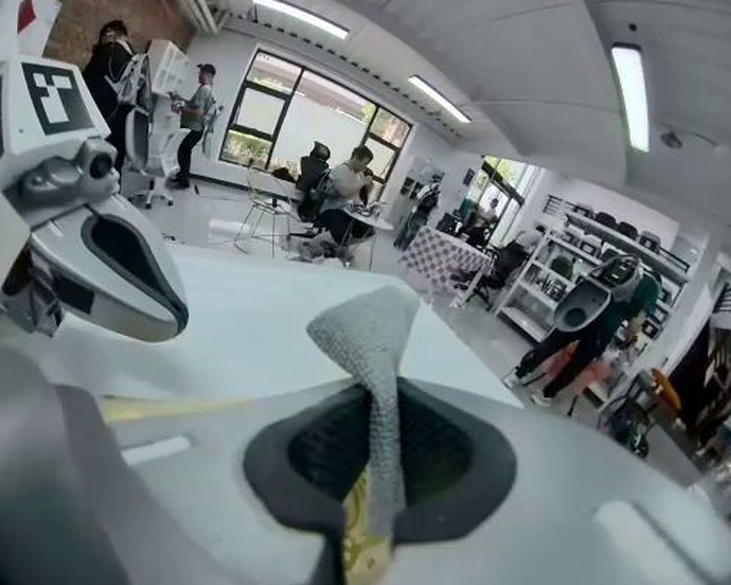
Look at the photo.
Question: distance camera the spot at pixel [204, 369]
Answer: About 0.206 m from the camera.

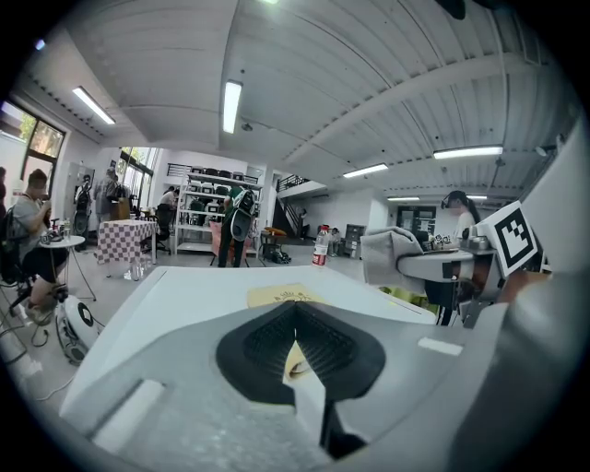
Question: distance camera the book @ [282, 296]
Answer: About 0.324 m from the camera.

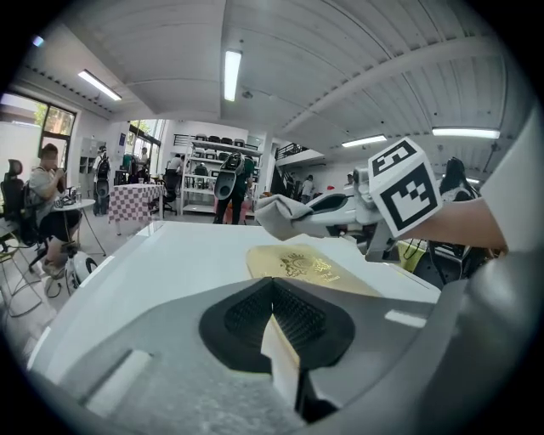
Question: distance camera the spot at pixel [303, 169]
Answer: About 6.273 m from the camera.

